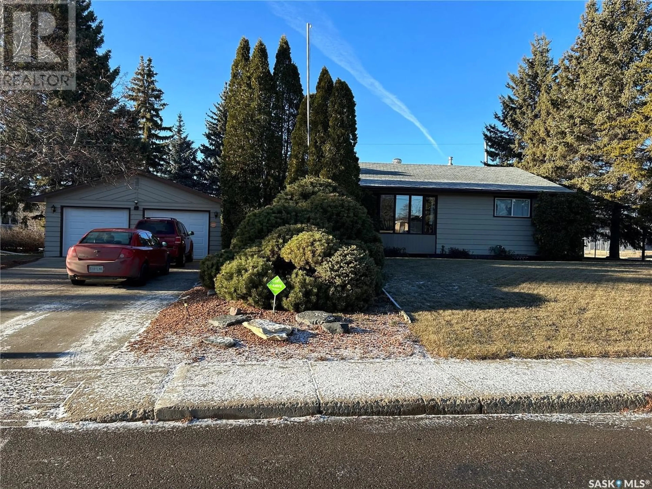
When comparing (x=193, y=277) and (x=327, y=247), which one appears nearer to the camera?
(x=327, y=247)

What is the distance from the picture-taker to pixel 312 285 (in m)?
7.36

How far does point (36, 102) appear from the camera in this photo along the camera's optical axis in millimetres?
11016

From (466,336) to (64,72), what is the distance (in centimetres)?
1618

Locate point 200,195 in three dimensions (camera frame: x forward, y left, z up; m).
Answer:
(17.45, 5.11, 1.98)

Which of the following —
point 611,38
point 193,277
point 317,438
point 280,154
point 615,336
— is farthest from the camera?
point 611,38

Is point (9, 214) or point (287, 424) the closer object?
point (287, 424)

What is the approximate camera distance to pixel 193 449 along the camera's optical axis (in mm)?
3418

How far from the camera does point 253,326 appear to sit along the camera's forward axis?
6398 millimetres

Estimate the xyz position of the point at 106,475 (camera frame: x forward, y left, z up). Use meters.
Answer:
(3.02, 1.55, -1.63)

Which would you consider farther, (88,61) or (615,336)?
(88,61)

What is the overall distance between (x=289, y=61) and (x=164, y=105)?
2500 cm

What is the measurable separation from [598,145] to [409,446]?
26.5 metres

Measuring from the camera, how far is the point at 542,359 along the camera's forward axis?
5.54 m

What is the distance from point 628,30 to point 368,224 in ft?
83.1

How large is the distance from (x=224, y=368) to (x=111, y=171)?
11725mm

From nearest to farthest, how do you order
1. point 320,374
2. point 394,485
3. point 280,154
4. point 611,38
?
point 394,485, point 320,374, point 280,154, point 611,38

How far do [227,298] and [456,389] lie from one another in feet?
15.5

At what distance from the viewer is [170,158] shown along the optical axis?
36.3 m

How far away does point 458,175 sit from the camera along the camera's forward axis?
63.8 ft

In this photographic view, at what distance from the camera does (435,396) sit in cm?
425

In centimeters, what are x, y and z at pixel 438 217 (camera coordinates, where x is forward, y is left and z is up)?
(1756, -461, 109)

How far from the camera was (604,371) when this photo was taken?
200 inches
